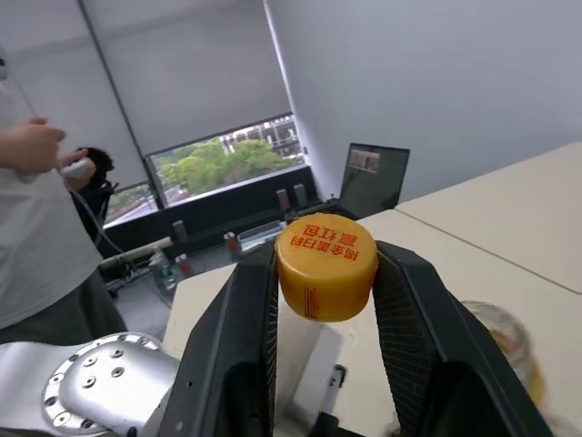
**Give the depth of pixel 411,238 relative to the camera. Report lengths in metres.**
The camera is 0.521 m from pixel 411,238.

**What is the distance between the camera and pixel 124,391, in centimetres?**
Pixel 124,391 sits about 16.7 cm away.

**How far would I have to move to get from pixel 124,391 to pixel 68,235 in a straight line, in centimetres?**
That's roughly 83.5 cm.

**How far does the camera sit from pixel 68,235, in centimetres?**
The depth is 86.9 cm.

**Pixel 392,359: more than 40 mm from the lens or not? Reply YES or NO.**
YES

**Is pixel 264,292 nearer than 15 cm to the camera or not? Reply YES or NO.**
YES

